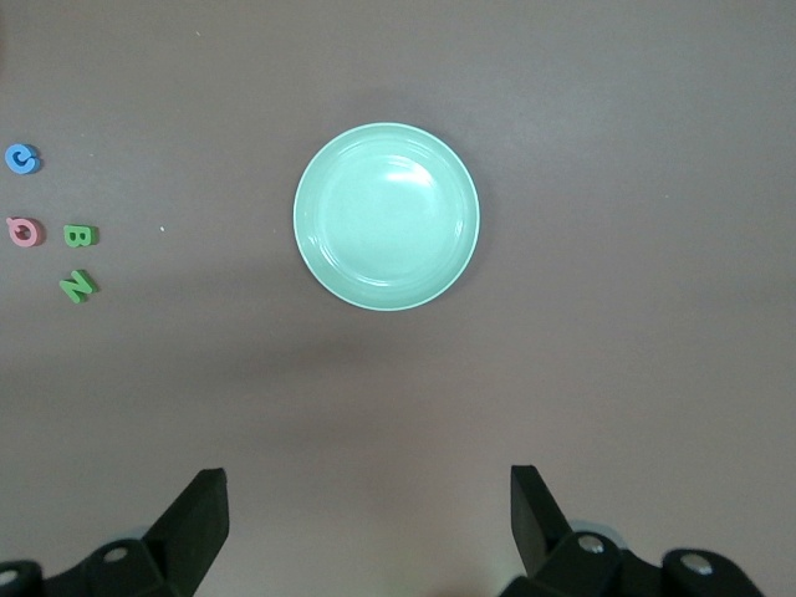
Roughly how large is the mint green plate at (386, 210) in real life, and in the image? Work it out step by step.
True span ≈ 19.8 cm
Edges: (386, 123), (386, 310)
Span in the image = 310 − 123 = 187 px
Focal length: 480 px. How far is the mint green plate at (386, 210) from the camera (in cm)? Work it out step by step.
Distance from the camera = focal length × true span / span in the image = 480 × 19.8 / 187 = 50.8 cm
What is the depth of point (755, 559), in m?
0.612
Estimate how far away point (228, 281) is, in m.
0.558
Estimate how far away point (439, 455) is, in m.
0.597
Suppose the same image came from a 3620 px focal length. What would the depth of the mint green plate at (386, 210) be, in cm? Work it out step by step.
Distance from the camera = focal length × true span / span in the image = 3620 × 19.8 / 187 = 383.3 cm
